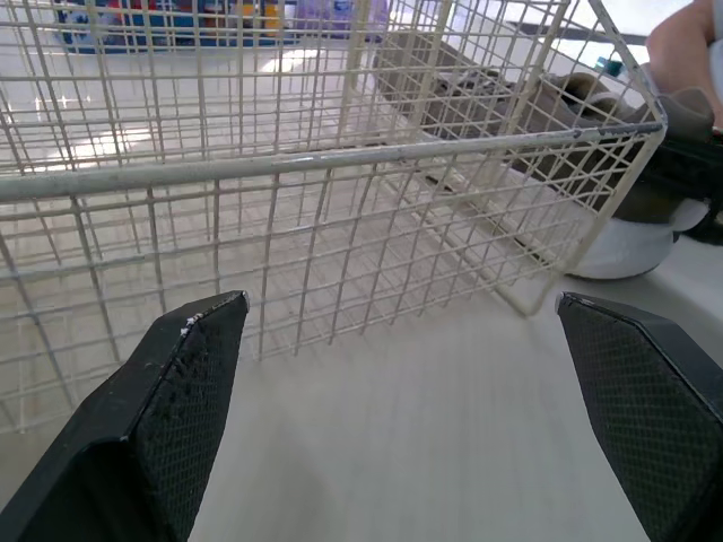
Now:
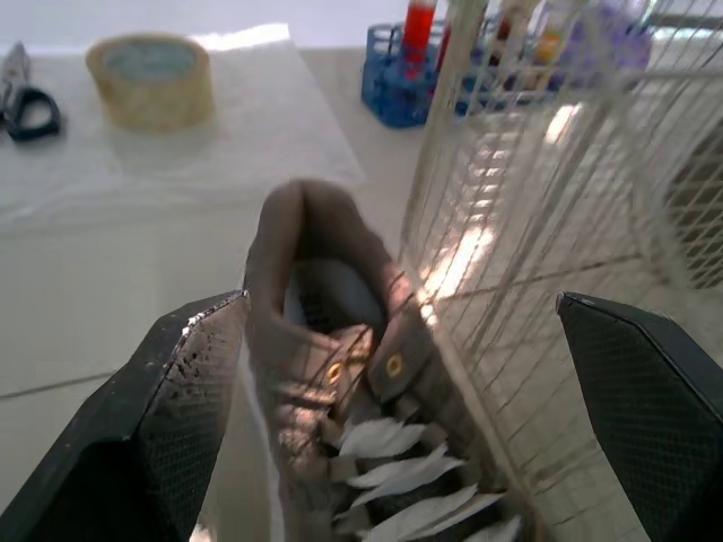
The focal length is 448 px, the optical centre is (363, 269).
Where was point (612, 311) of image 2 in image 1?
on the gripper
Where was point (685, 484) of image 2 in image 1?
on the gripper
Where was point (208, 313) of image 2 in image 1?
on the gripper
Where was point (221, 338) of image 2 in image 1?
on the gripper
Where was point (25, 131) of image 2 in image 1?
out of view
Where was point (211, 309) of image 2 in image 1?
on the gripper
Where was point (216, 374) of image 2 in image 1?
on the gripper
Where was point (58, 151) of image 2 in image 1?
out of view
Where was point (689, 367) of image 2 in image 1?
on the gripper
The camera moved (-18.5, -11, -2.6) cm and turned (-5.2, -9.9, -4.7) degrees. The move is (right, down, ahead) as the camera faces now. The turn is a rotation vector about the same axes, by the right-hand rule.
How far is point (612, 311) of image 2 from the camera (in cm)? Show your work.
In image 1: it moves with the camera, so can't triangulate
Depth by eye: about 8.1 cm
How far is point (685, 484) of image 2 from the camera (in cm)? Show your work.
In image 1: it moves with the camera, so can't triangulate
Depth by eye: about 6.2 cm
